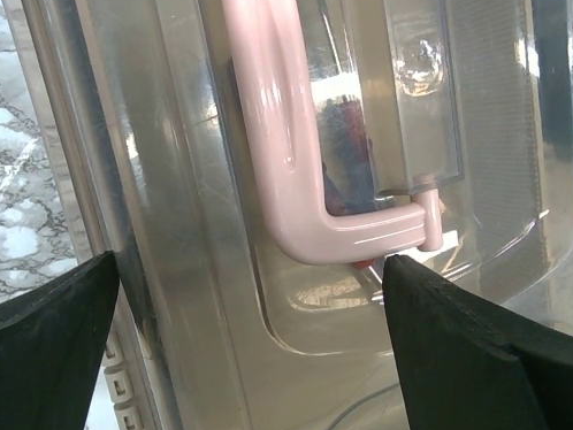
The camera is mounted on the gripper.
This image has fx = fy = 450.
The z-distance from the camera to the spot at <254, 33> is 4.8 in.
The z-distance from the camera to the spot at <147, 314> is 5.7 in.
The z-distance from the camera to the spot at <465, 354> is 3.4 in.
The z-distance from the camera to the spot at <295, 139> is 5.2 in.
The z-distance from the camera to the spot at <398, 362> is 5.2 in.
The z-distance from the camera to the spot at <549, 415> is 2.4 in.
